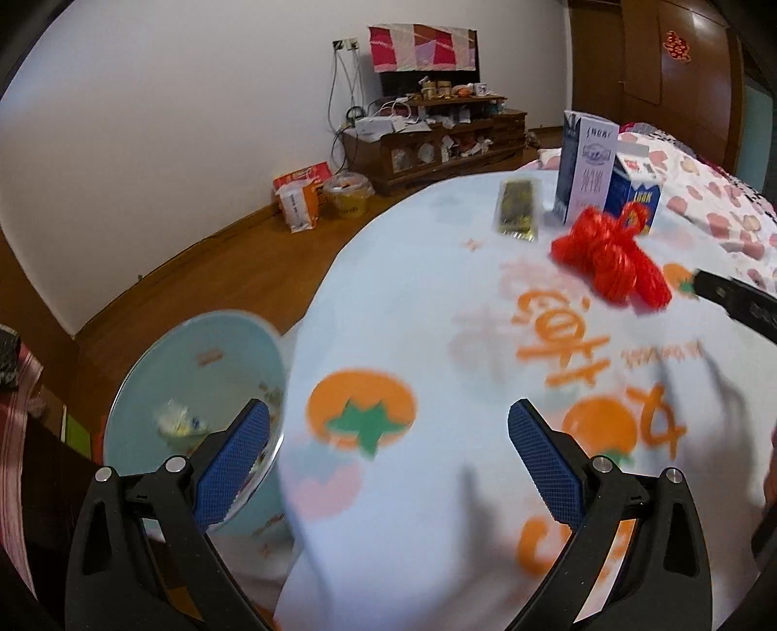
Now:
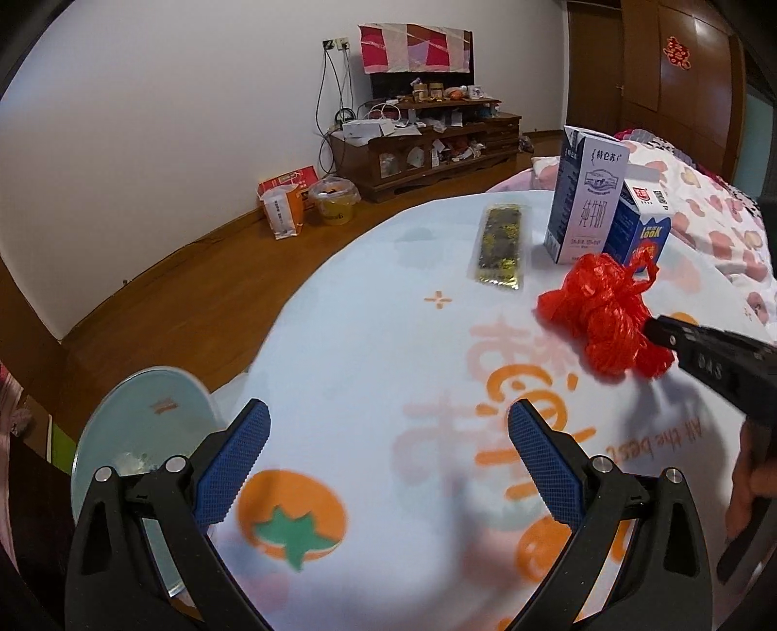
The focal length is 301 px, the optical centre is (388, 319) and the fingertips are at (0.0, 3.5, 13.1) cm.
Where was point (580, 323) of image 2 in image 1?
[587, 261]
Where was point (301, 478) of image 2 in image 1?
[369, 374]
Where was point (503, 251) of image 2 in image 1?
[520, 211]
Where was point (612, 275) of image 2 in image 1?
[608, 222]
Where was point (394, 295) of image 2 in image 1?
[433, 242]
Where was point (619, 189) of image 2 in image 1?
[612, 160]
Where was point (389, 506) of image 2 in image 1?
[451, 391]
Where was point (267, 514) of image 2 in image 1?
[339, 409]
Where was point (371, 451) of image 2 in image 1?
[430, 349]
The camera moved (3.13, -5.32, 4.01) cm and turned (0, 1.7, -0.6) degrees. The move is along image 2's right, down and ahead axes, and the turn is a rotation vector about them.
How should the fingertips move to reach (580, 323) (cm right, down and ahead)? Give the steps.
Same point in image 1: (587, 261)
Lens distortion: too large to triangulate
Estimated depth ≈ 18.3 cm
Right of the camera ≈ 13.7 cm
Down from the camera ≈ 0.3 cm
Offset = (right, down, depth) − fingertips = (13.7, 0.3, 18.3) − (0.0, 3.5, 13.1) = (13.7, -3.2, 5.2) cm
Would the fingertips close on that exact spot? no
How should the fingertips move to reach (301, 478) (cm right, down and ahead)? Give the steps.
Same point in image 1: (369, 374)
Lens distortion: too large to triangulate
Estimated depth ≈ 14.3 cm
Right of the camera ≈ -4.8 cm
Down from the camera ≈ 8.7 cm
Offset = (right, down, depth) − fingertips = (-4.8, 8.7, 14.3) − (0.0, 3.5, 13.1) = (-4.8, 5.2, 1.2) cm
Would the fingertips close on that exact spot? no
